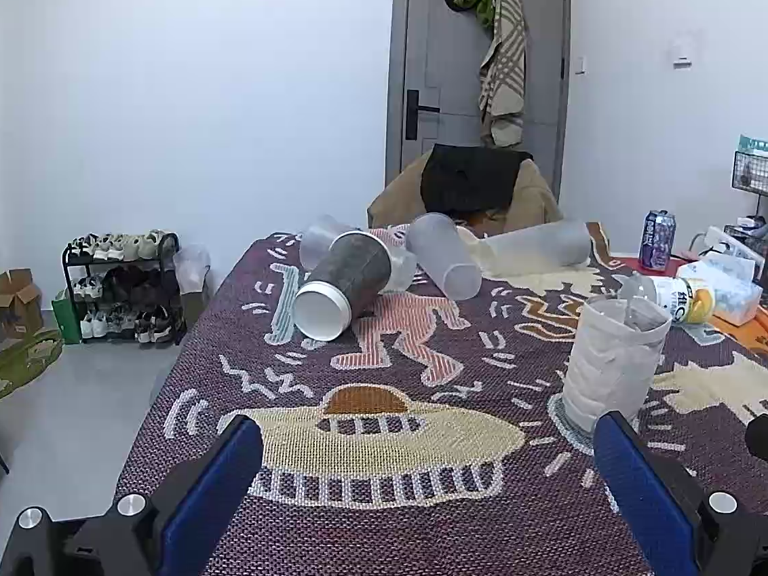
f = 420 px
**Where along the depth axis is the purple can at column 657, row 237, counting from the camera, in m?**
The purple can at column 657, row 237 sits about 0.71 m away.

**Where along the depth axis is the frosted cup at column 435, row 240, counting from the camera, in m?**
The frosted cup at column 435, row 240 sits about 0.59 m away.

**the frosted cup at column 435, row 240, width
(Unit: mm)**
That'd be about 69 mm.

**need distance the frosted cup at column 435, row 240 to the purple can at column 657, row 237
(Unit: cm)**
About 45 cm, straight-line.

